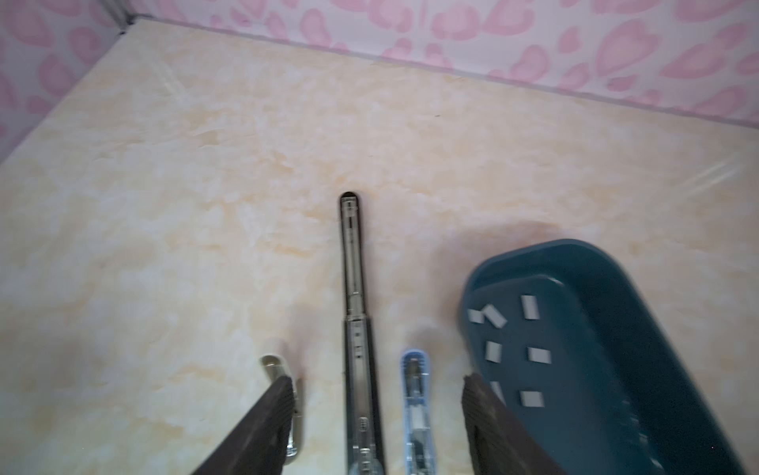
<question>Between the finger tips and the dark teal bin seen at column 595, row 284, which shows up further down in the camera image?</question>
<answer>the finger tips</answer>
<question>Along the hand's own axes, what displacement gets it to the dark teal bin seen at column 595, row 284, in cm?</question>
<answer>22.8 centimeters to the right / 7.6 centimeters down / 16.1 centimeters forward</answer>
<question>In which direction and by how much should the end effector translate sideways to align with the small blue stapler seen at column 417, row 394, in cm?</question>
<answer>3.9 centimeters to the right</answer>
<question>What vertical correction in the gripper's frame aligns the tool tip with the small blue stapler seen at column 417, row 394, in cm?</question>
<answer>14.6 centimeters down</answer>
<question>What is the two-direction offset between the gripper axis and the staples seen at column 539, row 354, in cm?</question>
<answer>17.1 centimeters to the right / 13.9 centimeters down</answer>
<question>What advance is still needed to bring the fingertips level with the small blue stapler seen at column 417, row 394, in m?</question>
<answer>0.097 meters</answer>
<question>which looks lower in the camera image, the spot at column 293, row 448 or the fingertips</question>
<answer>the spot at column 293, row 448</answer>
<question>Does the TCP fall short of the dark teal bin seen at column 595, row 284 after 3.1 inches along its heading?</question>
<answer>yes</answer>
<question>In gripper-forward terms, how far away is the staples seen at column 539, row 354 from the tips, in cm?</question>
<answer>13.3 centimeters</answer>
